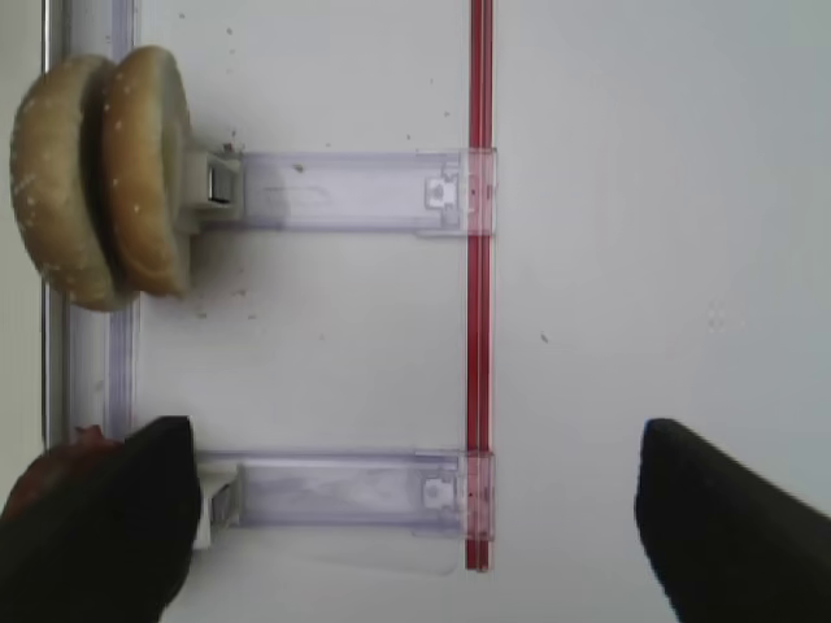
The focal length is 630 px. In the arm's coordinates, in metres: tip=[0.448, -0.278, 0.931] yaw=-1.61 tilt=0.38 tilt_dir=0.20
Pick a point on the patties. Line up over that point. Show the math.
Patties: at (51, 469)
Going straight down, the gripper lands at: (450, 361)
Error right in the picture ≈ -0.145 m
Error up in the picture ≈ -0.035 m
Picture right, in the arm's axes = (cos(yaw), sin(yaw)) = (cos(-1.61), sin(-1.61)) = (-0.039, -0.999)
Picture up, in the arm's axes = (-sin(yaw), cos(yaw)) = (0.999, -0.039)
Move = error right · picture right + error up · picture up = -0.145 · (-0.039, -0.999) + (-0.035) · (0.999, -0.039) = (-0.029, 0.146) m
New position = tip + move = (0.448, -0.278) + (-0.029, 0.146) = (0.419, -0.132) m
Length of the move = √((-0.029)² + 0.146²) = 0.149 m
Lined up to begin with (within 0.02 m)? 0.149 ≥ 0.02, so no
